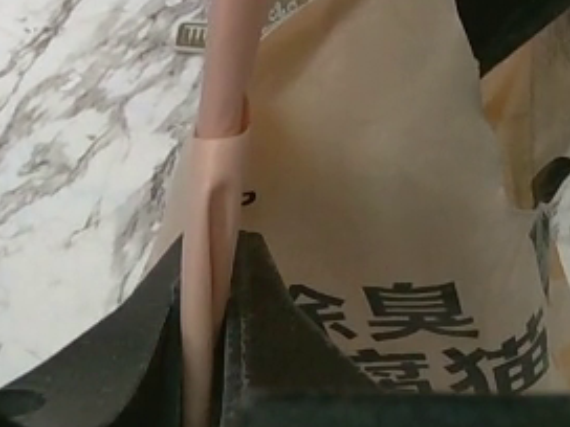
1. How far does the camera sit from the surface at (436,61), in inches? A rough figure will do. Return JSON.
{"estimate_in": 6}
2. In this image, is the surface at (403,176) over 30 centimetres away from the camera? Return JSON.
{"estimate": false}
